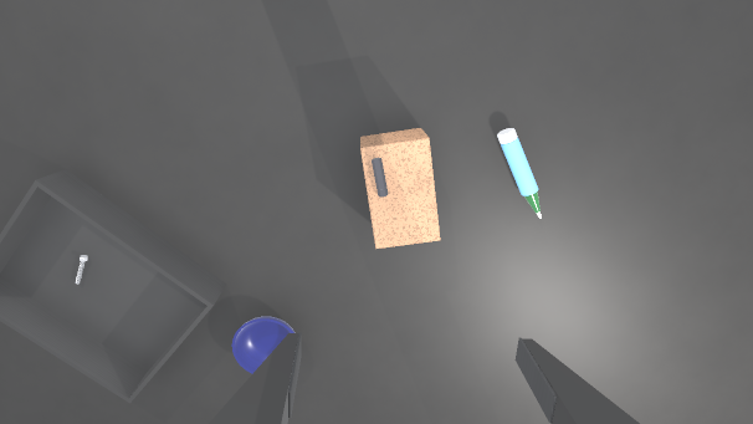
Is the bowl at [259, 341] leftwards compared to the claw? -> Yes.
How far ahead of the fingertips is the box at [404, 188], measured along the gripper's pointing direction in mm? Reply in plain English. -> Roughly 242 millimetres.
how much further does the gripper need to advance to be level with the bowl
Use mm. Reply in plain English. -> 304 millimetres along the approach axis.
